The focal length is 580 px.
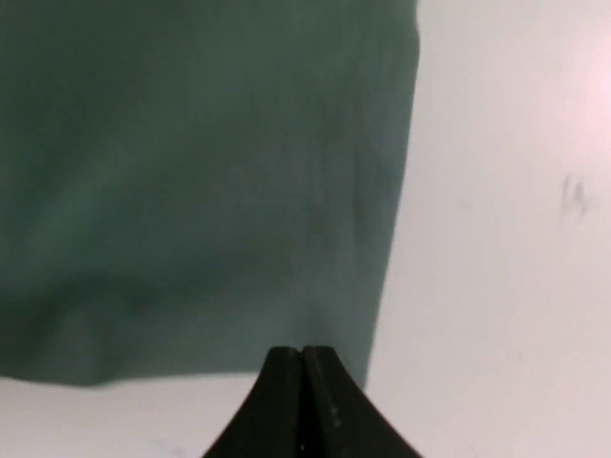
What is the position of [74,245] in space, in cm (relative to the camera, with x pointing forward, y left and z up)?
(21.3, 8.7, -0.6)

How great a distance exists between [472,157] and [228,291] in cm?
11.0

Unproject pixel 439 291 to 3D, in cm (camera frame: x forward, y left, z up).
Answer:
(24.1, -5.5, -2.6)

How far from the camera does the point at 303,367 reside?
10.3 centimetres

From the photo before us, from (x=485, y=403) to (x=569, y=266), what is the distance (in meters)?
0.068

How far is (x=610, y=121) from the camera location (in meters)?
0.224

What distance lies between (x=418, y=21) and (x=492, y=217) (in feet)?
0.266

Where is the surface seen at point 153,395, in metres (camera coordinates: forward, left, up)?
(0.252, 0.067, -0.074)

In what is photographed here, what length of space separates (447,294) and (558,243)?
4.8 cm

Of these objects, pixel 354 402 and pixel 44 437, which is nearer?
pixel 354 402

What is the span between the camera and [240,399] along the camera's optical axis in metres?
0.252

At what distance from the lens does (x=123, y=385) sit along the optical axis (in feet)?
0.824

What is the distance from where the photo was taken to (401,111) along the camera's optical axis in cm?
21.5

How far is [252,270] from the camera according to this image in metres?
0.228

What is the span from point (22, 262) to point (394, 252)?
144 mm

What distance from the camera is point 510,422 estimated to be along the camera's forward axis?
255 mm

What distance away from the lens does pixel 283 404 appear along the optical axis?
9.0 cm

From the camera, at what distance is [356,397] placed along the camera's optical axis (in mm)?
92

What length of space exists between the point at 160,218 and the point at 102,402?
97 mm

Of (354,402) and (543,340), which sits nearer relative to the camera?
(354,402)

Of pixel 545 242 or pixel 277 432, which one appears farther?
pixel 545 242
